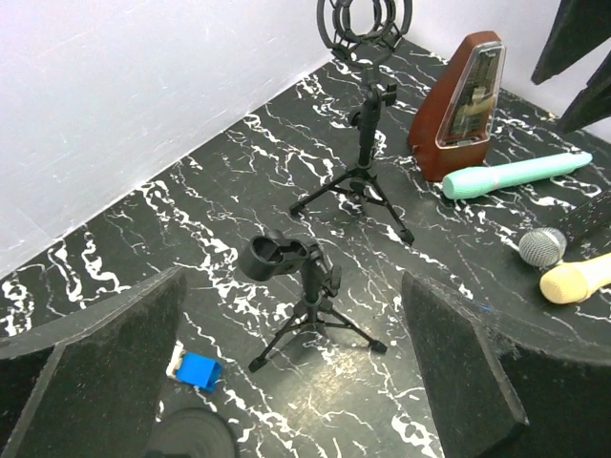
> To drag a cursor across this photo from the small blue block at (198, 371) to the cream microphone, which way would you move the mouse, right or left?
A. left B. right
B
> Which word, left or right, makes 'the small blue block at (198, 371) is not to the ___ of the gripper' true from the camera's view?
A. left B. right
B
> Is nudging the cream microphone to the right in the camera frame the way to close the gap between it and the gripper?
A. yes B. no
B
